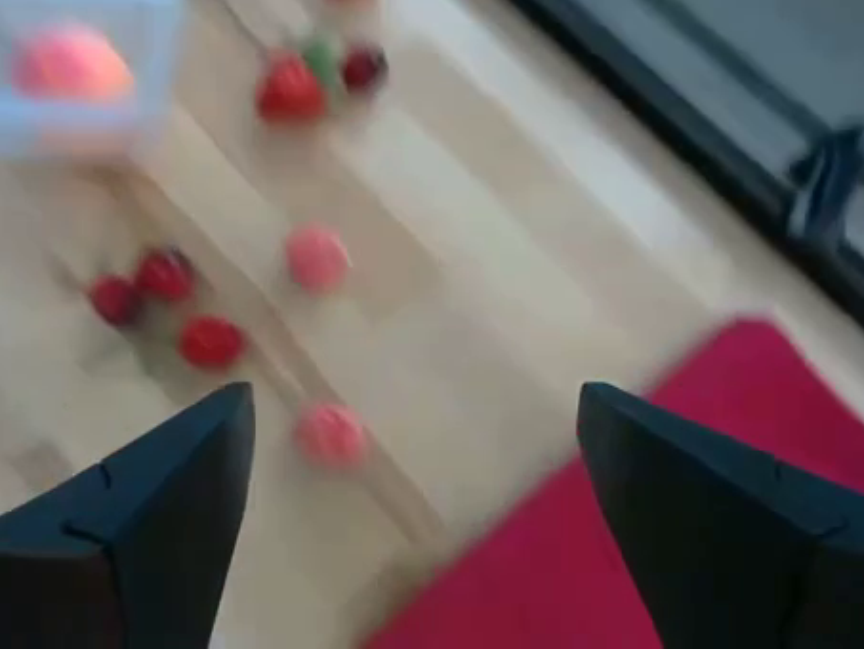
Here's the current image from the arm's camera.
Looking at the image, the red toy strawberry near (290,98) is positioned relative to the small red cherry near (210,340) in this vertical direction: up.
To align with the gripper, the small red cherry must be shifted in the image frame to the right.
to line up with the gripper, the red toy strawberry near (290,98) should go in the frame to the right.
